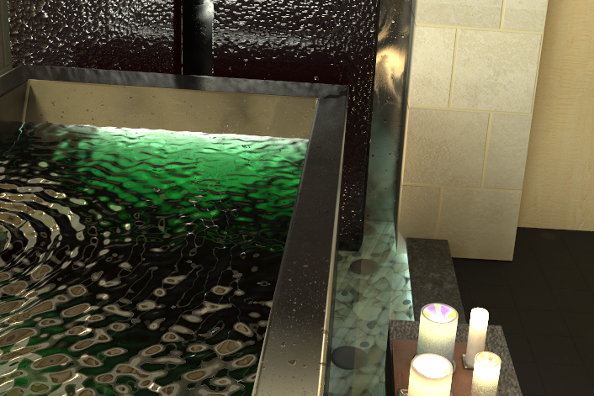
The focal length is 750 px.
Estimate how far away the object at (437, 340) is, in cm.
187.4
